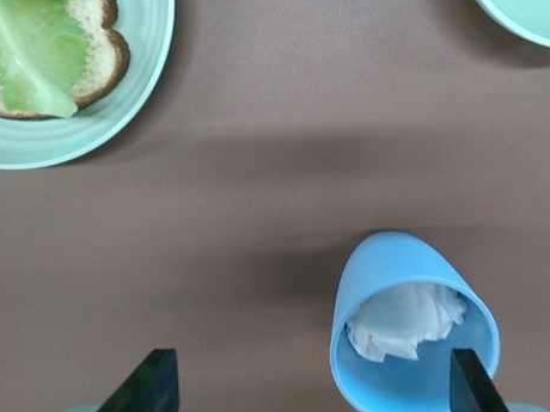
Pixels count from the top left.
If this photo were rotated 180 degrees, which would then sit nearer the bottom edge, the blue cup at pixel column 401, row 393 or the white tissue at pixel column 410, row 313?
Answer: The white tissue.
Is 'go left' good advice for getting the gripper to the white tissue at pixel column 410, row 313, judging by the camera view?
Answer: No.
